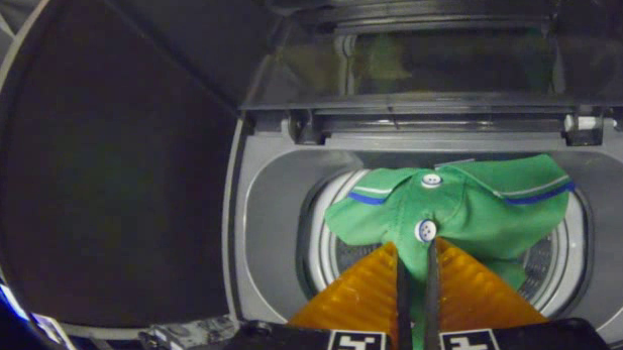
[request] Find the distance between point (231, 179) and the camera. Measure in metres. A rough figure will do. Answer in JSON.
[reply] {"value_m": 0.30}
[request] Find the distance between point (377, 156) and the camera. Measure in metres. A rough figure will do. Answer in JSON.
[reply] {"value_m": 0.27}
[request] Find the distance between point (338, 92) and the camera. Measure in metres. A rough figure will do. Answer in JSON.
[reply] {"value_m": 0.22}
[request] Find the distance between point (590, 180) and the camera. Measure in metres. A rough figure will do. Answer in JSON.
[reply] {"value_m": 0.20}
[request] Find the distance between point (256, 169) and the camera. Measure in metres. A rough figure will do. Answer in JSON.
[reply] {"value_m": 0.30}
